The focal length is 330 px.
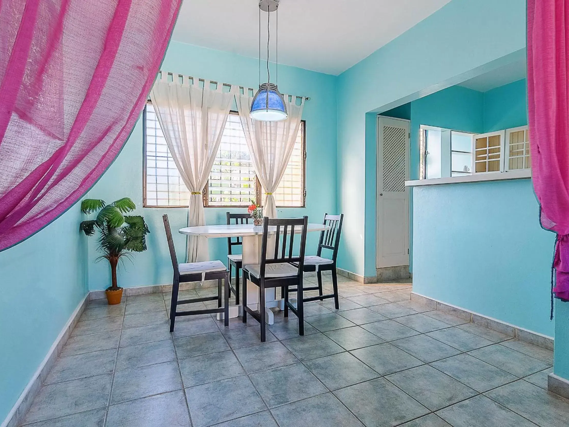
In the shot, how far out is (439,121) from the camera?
16.3 feet

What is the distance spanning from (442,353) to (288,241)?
2.65m

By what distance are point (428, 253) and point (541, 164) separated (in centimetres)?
176

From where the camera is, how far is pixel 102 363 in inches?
84.7

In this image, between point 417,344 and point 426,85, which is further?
point 426,85

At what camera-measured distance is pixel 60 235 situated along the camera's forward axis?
2.51m

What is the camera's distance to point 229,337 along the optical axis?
255 centimetres

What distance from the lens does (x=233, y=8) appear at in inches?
126

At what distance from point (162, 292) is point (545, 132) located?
3831mm

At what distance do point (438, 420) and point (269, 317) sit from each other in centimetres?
157

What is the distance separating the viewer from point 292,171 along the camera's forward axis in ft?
15.5

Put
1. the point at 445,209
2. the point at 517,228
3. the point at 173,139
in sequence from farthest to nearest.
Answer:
the point at 173,139
the point at 445,209
the point at 517,228

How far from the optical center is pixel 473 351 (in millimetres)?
2261

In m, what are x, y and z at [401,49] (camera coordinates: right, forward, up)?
(1.33, 3.68, 1.86)

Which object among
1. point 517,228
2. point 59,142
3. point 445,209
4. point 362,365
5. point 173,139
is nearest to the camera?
point 59,142

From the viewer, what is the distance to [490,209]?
104 inches

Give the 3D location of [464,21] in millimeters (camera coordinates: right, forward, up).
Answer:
(1641, 2926, 1745)

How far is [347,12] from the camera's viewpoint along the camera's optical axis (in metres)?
3.29

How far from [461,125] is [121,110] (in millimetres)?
5653

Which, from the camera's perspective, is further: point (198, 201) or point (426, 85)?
point (198, 201)

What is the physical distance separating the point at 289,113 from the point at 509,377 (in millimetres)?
3712

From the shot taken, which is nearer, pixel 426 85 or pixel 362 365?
pixel 362 365

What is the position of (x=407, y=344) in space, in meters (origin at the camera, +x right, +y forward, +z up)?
(0.91, 2.39, -0.96)
